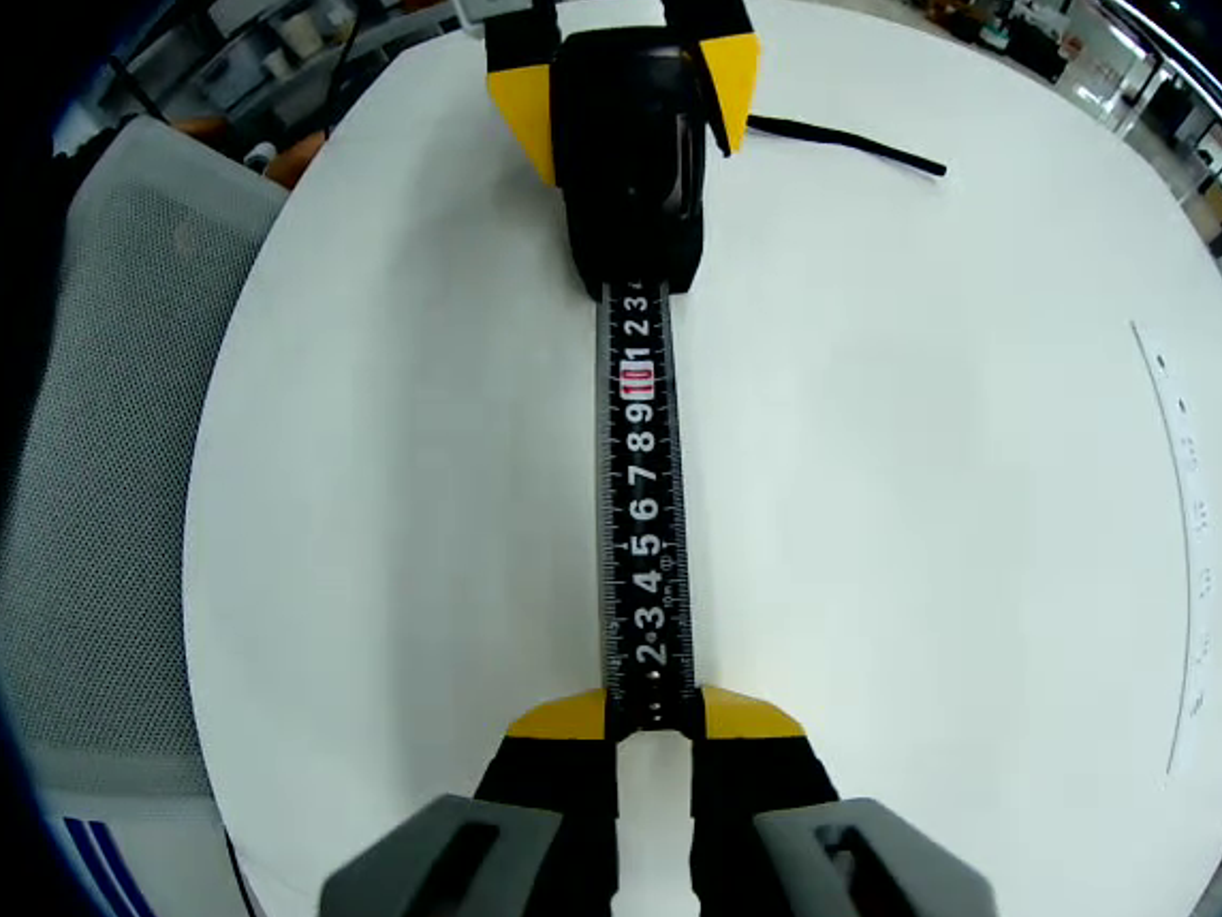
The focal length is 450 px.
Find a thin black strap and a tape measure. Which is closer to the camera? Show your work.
Thin black strap: pixel (789, 129), depth ≈ 17.6 cm
Tape measure: pixel (641, 509), depth ≈ 12.3 cm
Compare the depths: 12.3 < 17.6
Answer: tape measure
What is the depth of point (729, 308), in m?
0.154
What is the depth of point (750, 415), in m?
0.144
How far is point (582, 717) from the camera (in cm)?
9.0
